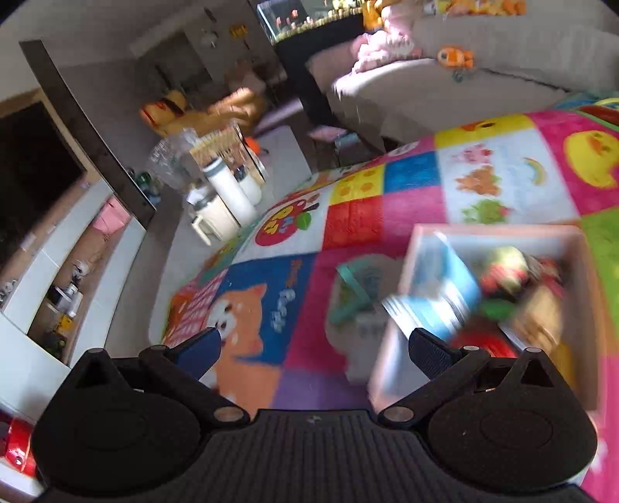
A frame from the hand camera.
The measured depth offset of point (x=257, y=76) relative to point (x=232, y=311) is 266.1 centimeters.
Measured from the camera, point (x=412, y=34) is 129.7 centimeters away.
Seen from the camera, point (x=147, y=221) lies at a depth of 259.5 centimeters.
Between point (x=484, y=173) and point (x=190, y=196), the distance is 80.1 centimeters.
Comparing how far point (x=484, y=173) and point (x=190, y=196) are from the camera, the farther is point (x=190, y=196).
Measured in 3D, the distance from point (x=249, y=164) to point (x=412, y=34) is 141.0 centimeters.
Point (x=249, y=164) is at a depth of 92.1 centimeters.
